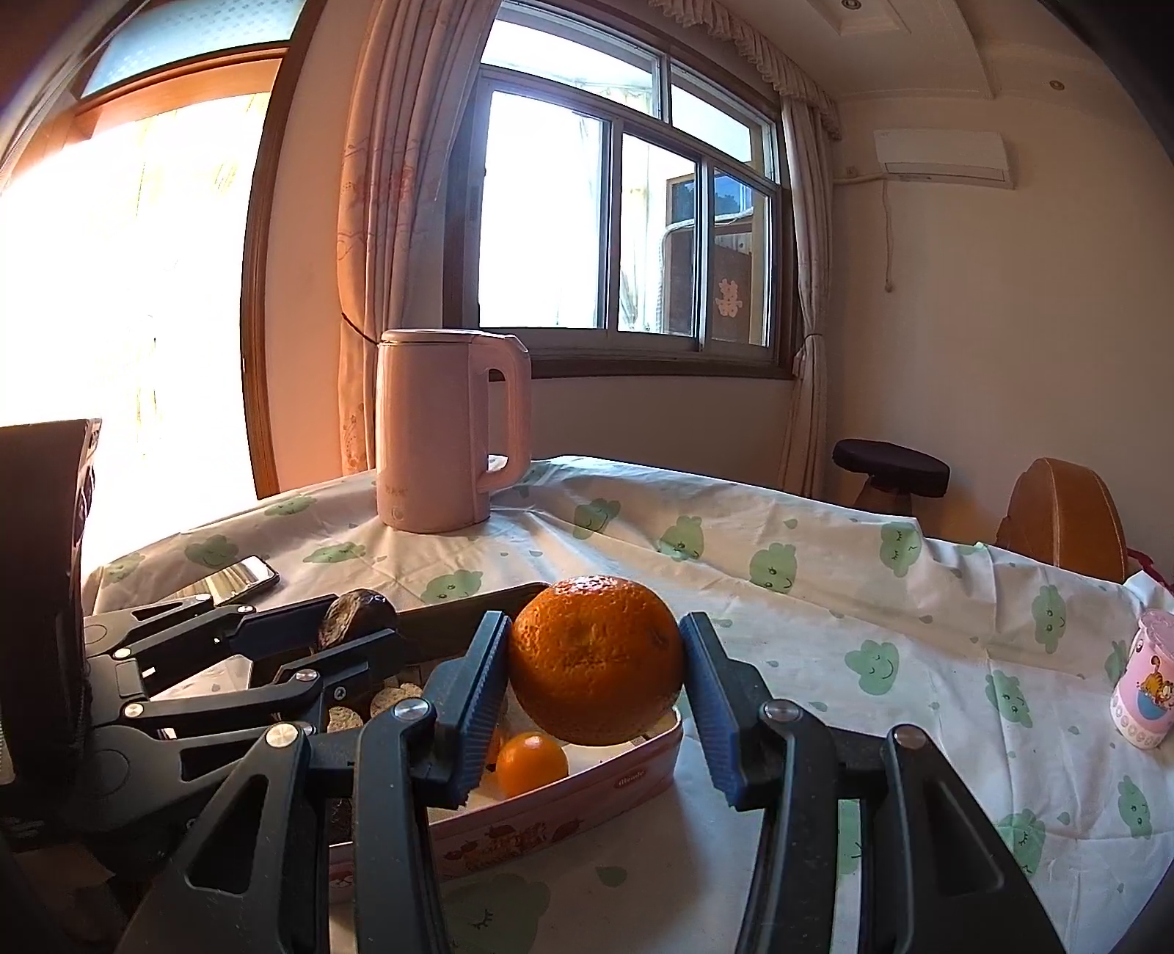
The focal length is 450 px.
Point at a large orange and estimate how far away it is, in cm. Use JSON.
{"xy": [596, 657], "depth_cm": 9.7}
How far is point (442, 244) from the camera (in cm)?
100.3
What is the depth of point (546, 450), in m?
1.408
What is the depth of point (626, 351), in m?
1.562
